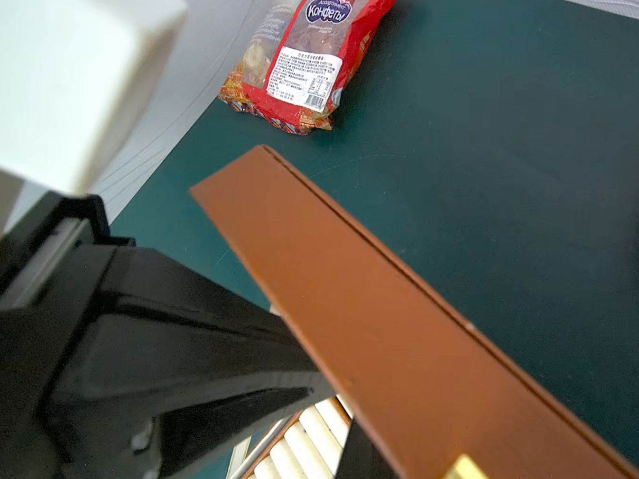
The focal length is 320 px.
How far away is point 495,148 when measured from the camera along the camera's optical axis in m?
0.29

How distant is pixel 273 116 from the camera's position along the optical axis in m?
0.43

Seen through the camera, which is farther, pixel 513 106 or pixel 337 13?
pixel 337 13

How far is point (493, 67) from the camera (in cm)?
31.9

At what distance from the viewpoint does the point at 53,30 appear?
0.05 m

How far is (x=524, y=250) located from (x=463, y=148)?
11.6 centimetres

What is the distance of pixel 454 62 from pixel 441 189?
15.5 cm

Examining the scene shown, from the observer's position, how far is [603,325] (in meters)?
0.20

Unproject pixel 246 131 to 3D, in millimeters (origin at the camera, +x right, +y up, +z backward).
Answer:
(-99, 146, -483)

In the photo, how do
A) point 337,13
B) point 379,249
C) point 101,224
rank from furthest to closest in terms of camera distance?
1. point 337,13
2. point 101,224
3. point 379,249

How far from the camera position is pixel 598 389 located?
19.4 cm

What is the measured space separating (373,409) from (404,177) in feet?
0.96

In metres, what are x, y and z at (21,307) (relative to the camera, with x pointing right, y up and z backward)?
(-0.067, -0.014, -0.087)

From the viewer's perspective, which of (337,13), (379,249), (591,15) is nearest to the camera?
(379,249)

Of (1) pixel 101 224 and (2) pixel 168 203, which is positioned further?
(2) pixel 168 203

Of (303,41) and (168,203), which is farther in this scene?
(168,203)

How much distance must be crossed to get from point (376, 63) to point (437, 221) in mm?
227

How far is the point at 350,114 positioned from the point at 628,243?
0.31m

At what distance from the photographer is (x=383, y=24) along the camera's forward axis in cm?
42.4

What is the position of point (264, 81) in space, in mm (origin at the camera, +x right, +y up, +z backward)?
(-66, 188, -423)

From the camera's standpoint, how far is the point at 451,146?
1.026 ft

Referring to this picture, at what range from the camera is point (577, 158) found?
0.811 ft

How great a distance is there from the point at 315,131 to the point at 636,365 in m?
0.38
